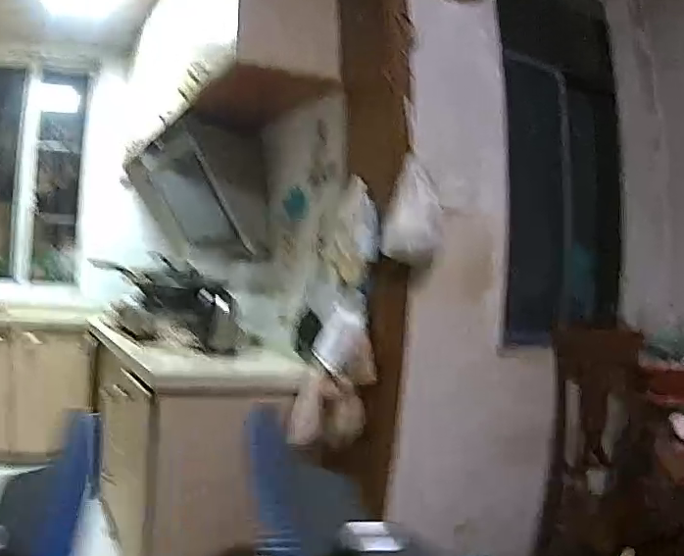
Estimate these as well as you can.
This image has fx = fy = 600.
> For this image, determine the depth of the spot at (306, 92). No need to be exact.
1.91m
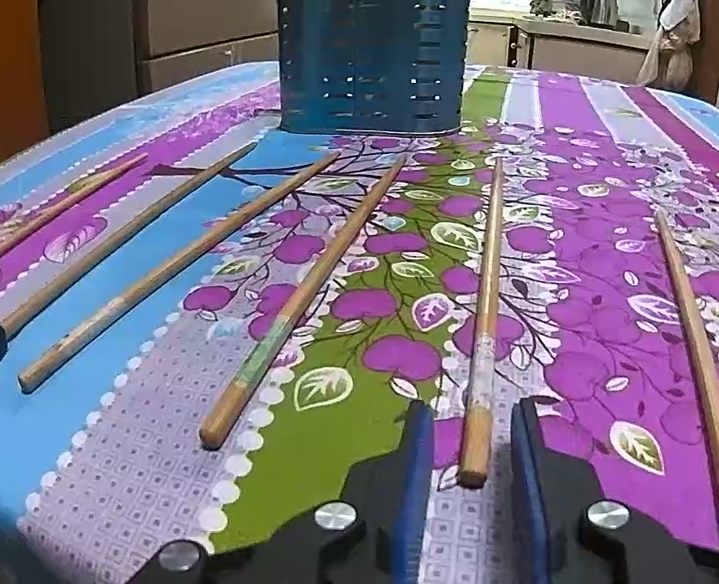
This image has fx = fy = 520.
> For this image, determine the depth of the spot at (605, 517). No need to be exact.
0.07m
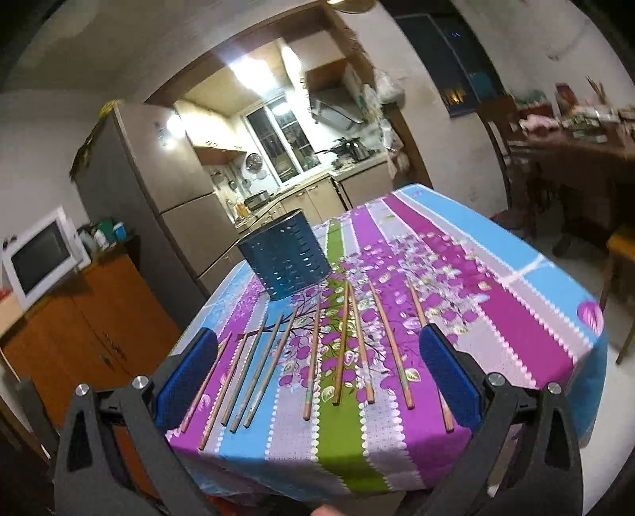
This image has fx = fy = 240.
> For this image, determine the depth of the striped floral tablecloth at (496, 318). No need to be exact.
0.21m
